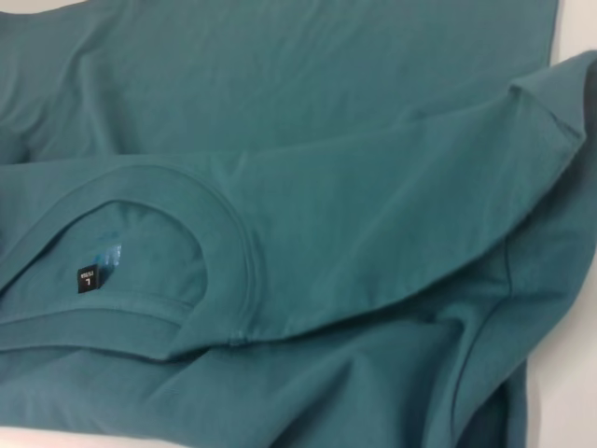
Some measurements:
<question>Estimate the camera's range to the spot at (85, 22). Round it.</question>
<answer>55 cm from the camera.</answer>
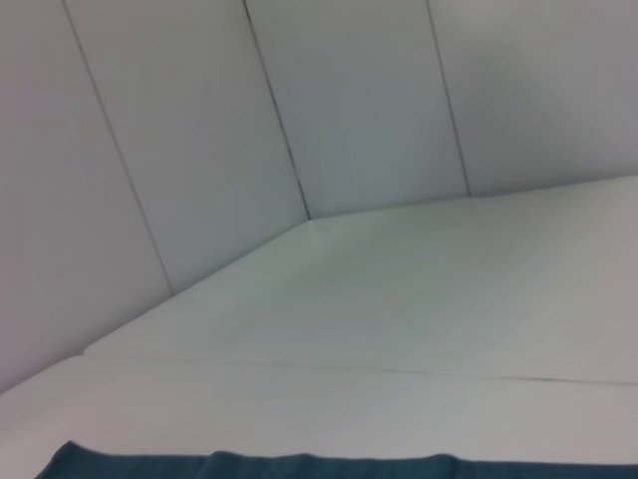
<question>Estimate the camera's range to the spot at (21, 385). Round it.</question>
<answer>85 cm from the camera.</answer>
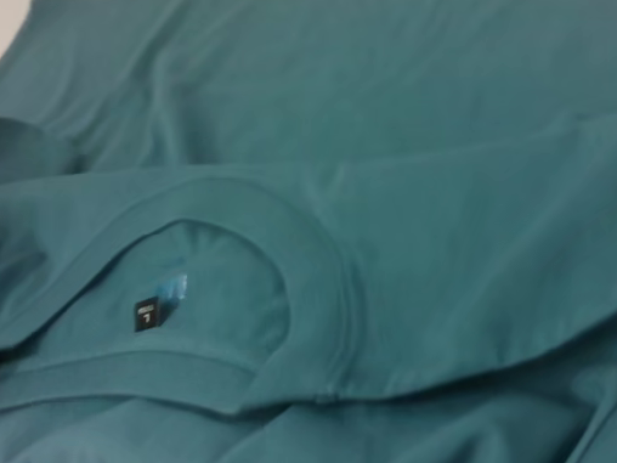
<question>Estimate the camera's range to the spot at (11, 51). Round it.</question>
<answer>63 cm from the camera.</answer>
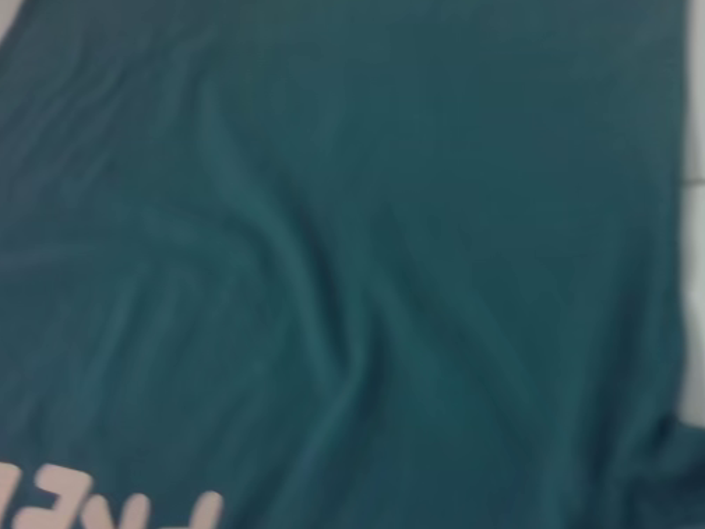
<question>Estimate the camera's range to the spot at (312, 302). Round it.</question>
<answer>39 cm from the camera.</answer>
